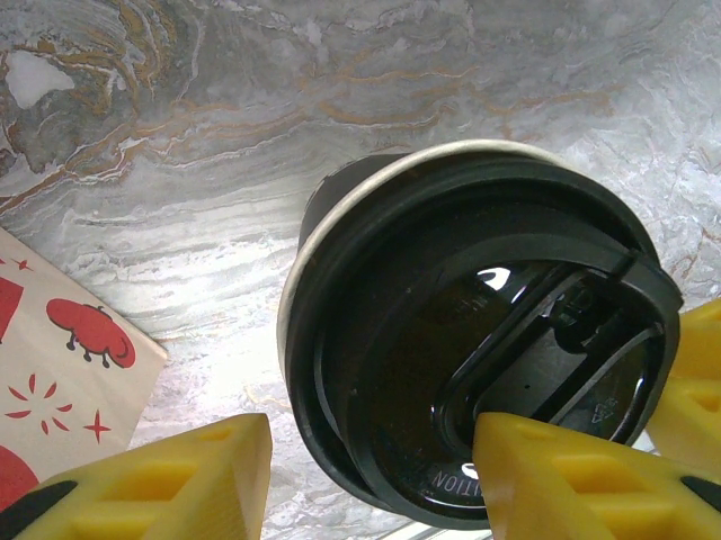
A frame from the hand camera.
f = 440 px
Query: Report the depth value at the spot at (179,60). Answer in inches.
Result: 6.6
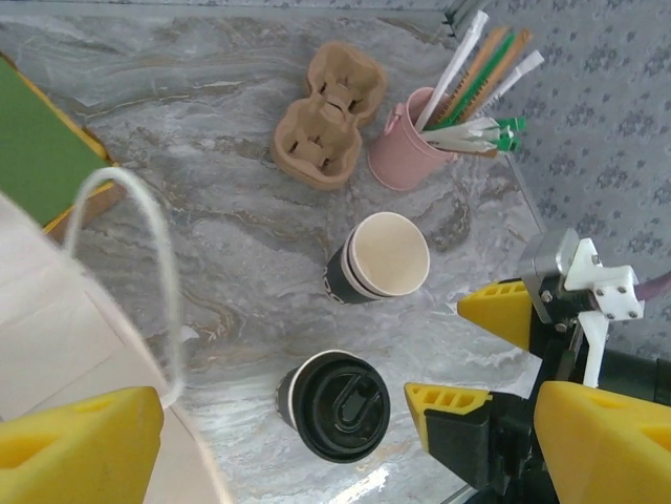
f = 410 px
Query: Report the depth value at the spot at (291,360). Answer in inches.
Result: 18.6
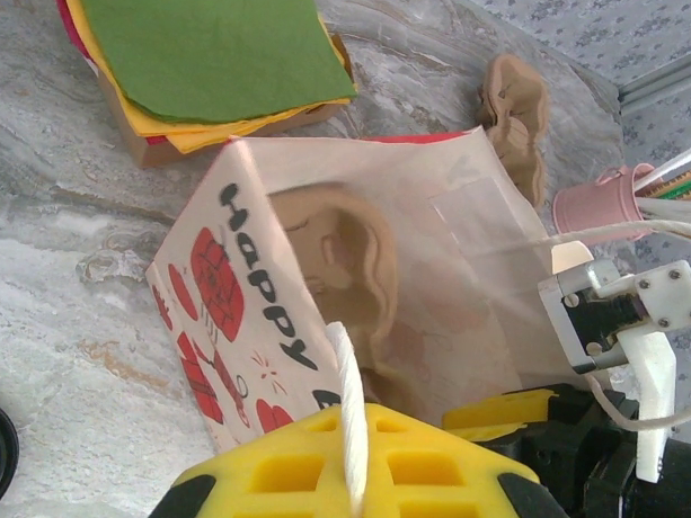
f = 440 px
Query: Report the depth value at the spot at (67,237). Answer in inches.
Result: 13.1
